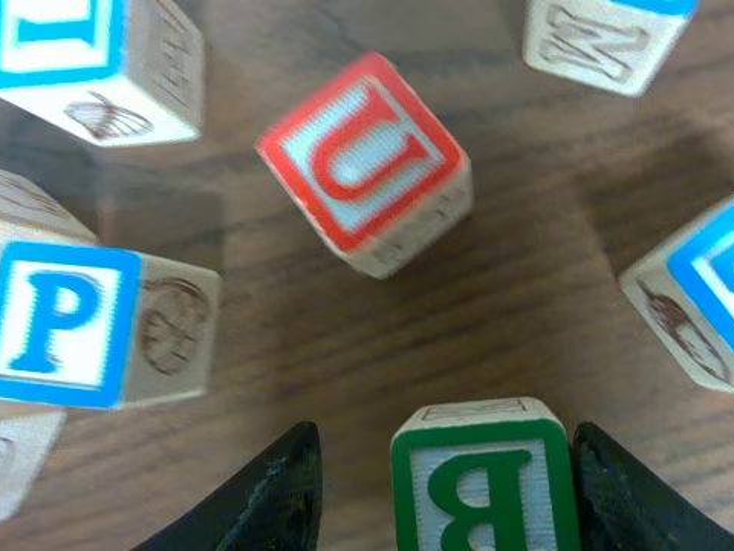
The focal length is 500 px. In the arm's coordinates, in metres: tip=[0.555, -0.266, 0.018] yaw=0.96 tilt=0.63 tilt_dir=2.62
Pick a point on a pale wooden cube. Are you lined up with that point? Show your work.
Pale wooden cube: pixel (94, 61)
Where the gripper would land, going straight down: (434, 451)
Gap right in the picture ≈ -0.068 m
Gap up in the picture ≈ 0.077 m
Picture right, in the arm's axes = (cos(yaw), sin(yaw)) = (cos(0.96), sin(0.96)) = (0.574, 0.819)
Picture up, in the arm's axes = (-sin(yaw), cos(yaw)) = (-0.819, 0.574)
Move = gap right * picture right + gap up * picture up = -0.068 * (0.574, 0.819) + 0.077 * (-0.819, 0.574) = (-0.102, -0.011) m
Target = tip + move = (0.555, -0.266) + (-0.102, -0.011) = (0.453, -0.277) m
Distance to move = sqrt((-0.102)^2 + (-0.011)^2) = 0.103 m
Lined up (within 0.02 m)? 0.103 >= 0.02, so no
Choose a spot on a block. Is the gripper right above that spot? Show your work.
Block: pixel (366, 159)
Where the gripper would land, going straight down: (434, 451)
Gap right in the picture ≈ -0.012 m
Gap up in the picture ≈ 0.054 m
Picture right, in the arm's axes = (cos(yaw), sin(yaw)) = (cos(0.96), sin(0.96)) = (0.574, 0.819)
Picture up, in the arm's axes = (-sin(yaw), cos(yaw)) = (-0.819, 0.574)
Move = gap right * picture right + gap up * picture up = -0.012 * (0.574, 0.819) + 0.054 * (-0.819, 0.574) = (-0.051, 0.021) m
Target = tip + move = (0.555, -0.266) + (-0.051, 0.021) = (0.504, -0.245) m
Distance to move = sqrt((-0.051)^2 + 0.021^2) = 0.055 m
Lined up (within 0.02 m)? 0.055 >= 0.02, so no
